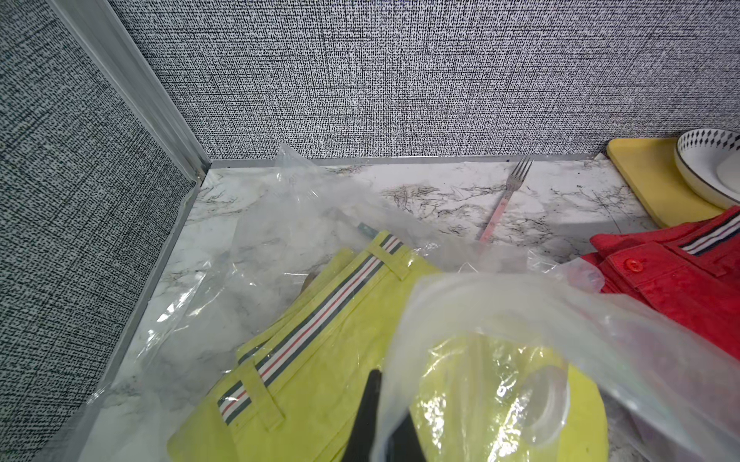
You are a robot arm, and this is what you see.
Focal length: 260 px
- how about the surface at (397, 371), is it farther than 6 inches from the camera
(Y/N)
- N
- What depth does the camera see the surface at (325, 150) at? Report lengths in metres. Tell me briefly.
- The surface at (325, 150) is at a depth of 0.506 metres.
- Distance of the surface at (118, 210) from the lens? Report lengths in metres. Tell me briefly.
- Seen from the camera, the surface at (118, 210) lies at a depth of 0.373 metres.
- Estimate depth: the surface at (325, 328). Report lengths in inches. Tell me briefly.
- In camera coordinates, the surface at (325, 328) has a depth of 9.0 inches.
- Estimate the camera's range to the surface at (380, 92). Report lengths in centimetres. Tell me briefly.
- The surface at (380, 92) lies at roughly 43.7 centimetres from the camera.
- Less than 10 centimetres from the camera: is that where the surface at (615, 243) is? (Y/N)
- N
